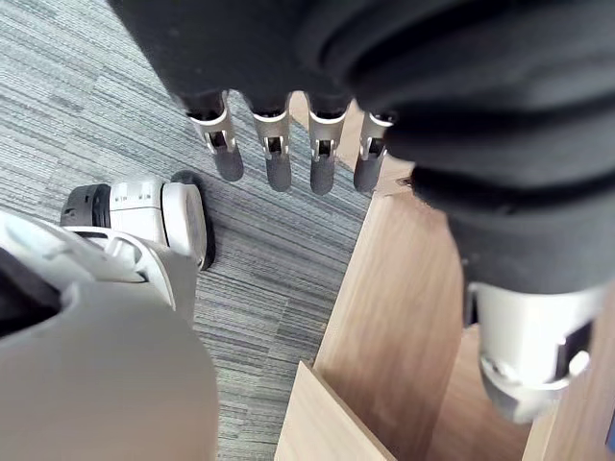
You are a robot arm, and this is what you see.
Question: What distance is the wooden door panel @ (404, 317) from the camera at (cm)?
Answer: Relative to the camera, the wooden door panel @ (404, 317) sits at a depth of 68.8 cm.

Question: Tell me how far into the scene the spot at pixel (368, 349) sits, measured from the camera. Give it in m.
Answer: Relative to the camera, the spot at pixel (368, 349) sits at a depth of 0.653 m.

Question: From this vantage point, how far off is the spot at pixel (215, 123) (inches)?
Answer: From the viewpoint of this photo, the spot at pixel (215, 123) is 4.6 in away.

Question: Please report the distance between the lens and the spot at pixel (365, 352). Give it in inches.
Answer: Along the camera's viewing axis, the spot at pixel (365, 352) is 25.6 in out.

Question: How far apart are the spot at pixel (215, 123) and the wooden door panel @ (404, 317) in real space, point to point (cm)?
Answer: The 3D distance between the spot at pixel (215, 123) and the wooden door panel @ (404, 317) comes to 66.3 cm.

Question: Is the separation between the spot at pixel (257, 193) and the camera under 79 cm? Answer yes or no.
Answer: yes

